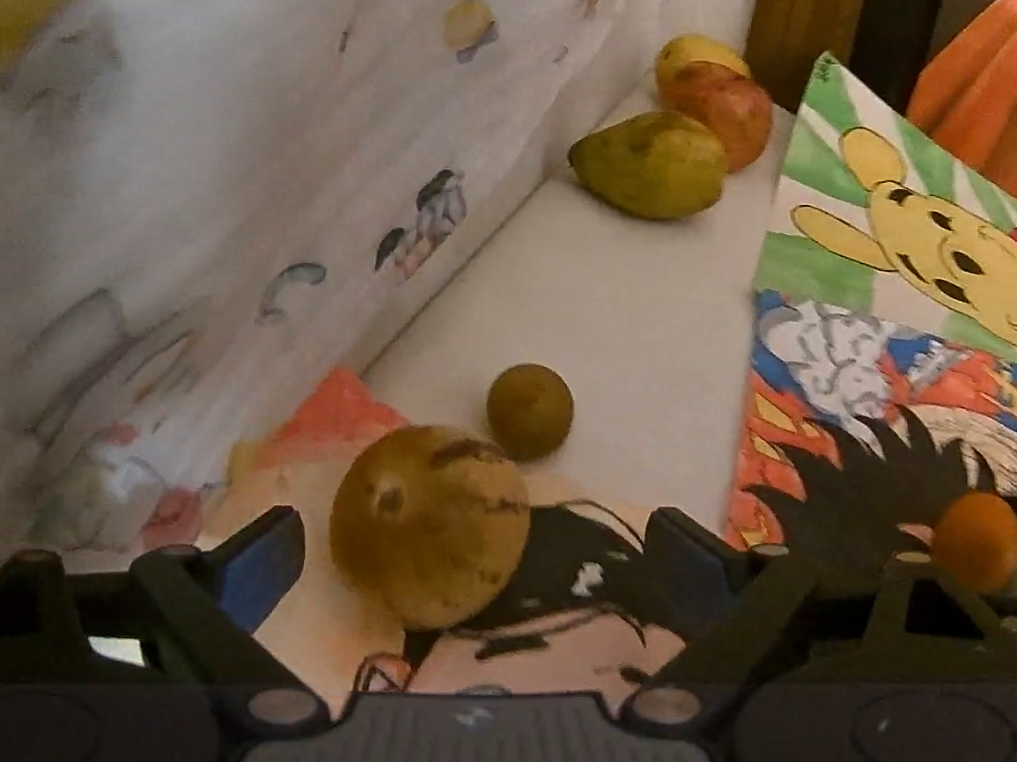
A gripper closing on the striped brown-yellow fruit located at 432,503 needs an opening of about 4.4 centimetres.
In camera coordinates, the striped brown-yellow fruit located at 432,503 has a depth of 13.7 centimetres.
